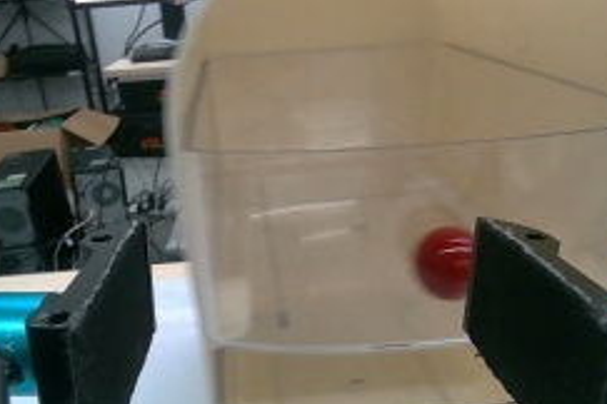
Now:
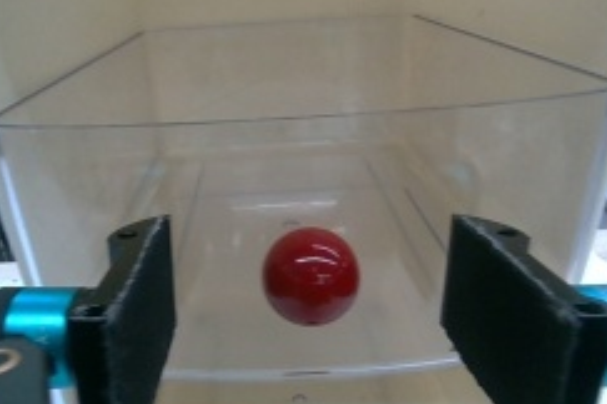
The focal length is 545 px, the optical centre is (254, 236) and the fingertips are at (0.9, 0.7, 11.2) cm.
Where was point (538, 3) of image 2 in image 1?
[584, 46]
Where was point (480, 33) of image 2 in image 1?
[524, 65]
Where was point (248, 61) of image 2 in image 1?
[298, 84]
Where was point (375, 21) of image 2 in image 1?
[412, 49]
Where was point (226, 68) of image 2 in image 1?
[277, 91]
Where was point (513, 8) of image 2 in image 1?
[559, 48]
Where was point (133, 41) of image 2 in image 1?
[206, 68]
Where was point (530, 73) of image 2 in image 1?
[577, 104]
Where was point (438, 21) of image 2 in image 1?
[476, 52]
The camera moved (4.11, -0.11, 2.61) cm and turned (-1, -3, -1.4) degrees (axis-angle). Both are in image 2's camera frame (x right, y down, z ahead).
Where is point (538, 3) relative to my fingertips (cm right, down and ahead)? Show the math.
Match in image 1: (584, 46)
Lens distortion: small
With the camera's turn undone = (584, 46) rotated by (1, 3, 1.4) degrees = (632, 37)
Parallax in x = 632 − 538 = 94 px
Pixels from centre = 632 − 254 = 378 px
Depth = (focal length × move right − pixels from centre × move ahead) ÷ parallax = (545 × 4.11 − 378 × 2.61) ÷ 94 = (2239.95 − 986.58) ÷ 94 = 1253.37 ÷ 94 = 13.3 cm
Right of the camera = (x − centre x) × depth ÷ focal length = (538 − 254) × 13.3 ÷ 545 = 6.9 cm
Down from the camera = (y − centre y) × depth ÷ focal length = (3 − 236) × 13.3 ÷ 545 = -5.7 cm
From the fingertips = (right, down, depth) − fingertips = (6.9, -5.7, 13.3) − (0.9, 0.7, 11.2) = (6.0, -6.4, 2.1) cm
Between the fingers? no
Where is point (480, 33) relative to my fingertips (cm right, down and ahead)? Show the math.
Match in image 1: (524, 65)
Lens distortion: small
With the camera's turn undone = (524, 65) rotated by (1, 3, 1.4) degrees = (567, 57)
Parallax in x = 567 − 480 = 87 px
Pixels from centre = 567 − 254 = 313 px
Depth = (focal length × move right − pixels from centre × move ahead) ÷ parallax = (545 × 4.11 − 313 × 2.61) ÷ 87 = (2239.95 − 816.93) ÷ 87 = 1423.02 ÷ 87 = 16.4 cm
Right of the camera = (x − centre x) × depth ÷ focal length = (480 − 254) × 16.4 ÷ 545 = 6.8 cm
Down from the camera = (y − centre y) × depth ÷ focal length = (33 − 236) × 16.4 ÷ 545 = -6.1 cm
From the fingertips = (right, down, depth) − fingertips = (6.8, -6.1, 16.4) − (0.9, 0.7, 11.2) = (5.9, -6.8, 5.2) cm
Between the fingers? no
